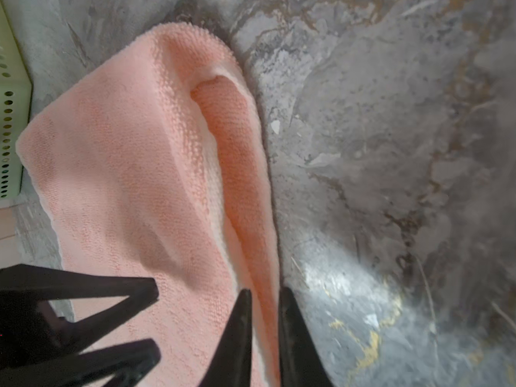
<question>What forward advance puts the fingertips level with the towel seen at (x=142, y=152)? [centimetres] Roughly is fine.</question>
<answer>10 centimetres</answer>
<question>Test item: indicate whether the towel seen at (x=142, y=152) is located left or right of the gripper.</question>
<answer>left</answer>
